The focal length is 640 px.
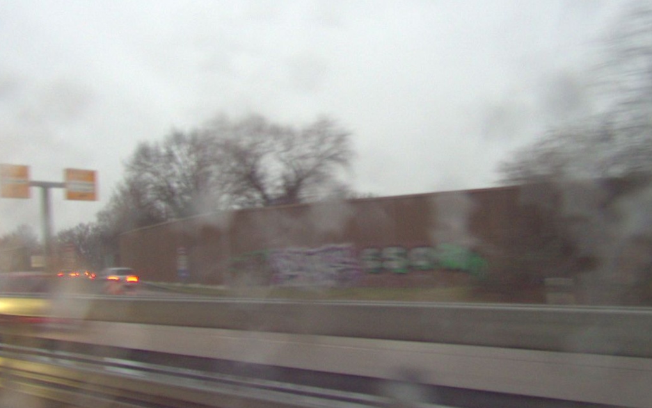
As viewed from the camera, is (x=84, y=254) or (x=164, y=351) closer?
(x=164, y=351)

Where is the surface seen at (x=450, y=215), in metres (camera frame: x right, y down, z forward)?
(6.18, 0.60, 32.39)

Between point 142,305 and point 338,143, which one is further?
point 338,143

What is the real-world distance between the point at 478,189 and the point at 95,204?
22957 mm

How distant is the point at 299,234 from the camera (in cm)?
3765

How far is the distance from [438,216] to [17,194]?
2345cm

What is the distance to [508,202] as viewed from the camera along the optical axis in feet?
87.4

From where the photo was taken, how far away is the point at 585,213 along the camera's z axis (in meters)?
24.0

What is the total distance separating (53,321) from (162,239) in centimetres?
4791

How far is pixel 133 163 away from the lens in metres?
61.4

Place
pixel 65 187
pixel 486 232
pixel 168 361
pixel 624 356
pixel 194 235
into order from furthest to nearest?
pixel 194 235 → pixel 65 187 → pixel 486 232 → pixel 168 361 → pixel 624 356

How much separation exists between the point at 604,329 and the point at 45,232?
128ft

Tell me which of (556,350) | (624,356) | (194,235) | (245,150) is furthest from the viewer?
(194,235)

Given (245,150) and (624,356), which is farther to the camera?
(245,150)

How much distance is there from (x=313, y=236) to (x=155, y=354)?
26.7m

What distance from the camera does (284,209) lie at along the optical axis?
3835cm

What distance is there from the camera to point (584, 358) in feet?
8.61

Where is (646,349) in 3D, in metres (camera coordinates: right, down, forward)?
(1.23, 0.55, 2.49)

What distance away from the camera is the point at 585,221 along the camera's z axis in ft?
77.2

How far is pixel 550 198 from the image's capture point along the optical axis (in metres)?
29.7

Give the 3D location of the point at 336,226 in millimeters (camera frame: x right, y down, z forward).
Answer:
(532, 1238, 36234)

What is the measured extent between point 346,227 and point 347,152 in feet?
42.9

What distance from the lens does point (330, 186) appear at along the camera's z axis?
44537 millimetres
